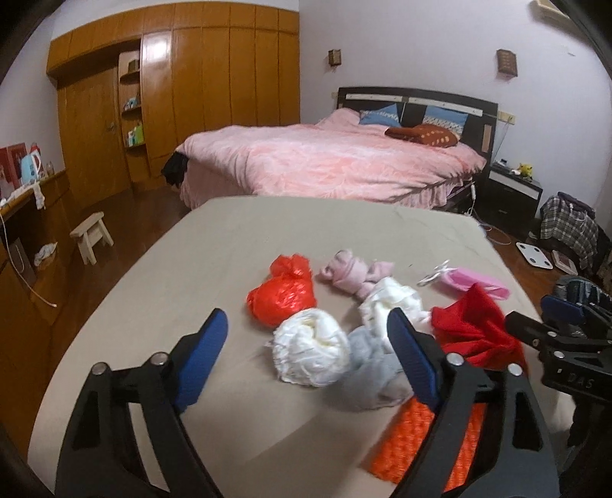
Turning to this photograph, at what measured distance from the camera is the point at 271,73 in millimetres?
2649

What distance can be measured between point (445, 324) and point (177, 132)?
3.103m

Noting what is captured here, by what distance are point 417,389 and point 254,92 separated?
11.512ft

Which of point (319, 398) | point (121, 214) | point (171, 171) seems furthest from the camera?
point (121, 214)

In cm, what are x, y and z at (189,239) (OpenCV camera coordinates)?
(-18.8, -1.8, 33.9)

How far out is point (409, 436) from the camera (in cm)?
10.7

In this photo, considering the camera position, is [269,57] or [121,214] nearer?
[121,214]

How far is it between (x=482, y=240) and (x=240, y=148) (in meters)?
0.736

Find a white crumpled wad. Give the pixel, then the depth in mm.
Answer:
(310, 351), 136 mm

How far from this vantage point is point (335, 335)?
5.71 inches

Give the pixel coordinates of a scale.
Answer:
[534, 255]

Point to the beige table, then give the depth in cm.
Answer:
[237, 238], 33.8 cm

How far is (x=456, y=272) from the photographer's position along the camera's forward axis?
22.4cm

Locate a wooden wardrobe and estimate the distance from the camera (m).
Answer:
(172, 96), 1.995 m

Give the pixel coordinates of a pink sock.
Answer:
[352, 274]

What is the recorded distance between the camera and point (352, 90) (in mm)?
2377

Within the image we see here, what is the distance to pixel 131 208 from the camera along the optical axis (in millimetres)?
1944

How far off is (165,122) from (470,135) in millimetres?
3217

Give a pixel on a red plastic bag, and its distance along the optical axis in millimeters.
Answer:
(283,295), 185 millimeters

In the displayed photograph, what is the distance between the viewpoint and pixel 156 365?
62 millimetres

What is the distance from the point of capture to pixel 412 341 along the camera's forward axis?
0.083 m

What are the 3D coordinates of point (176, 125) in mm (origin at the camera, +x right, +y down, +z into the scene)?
(-1587, -1524, 2222)
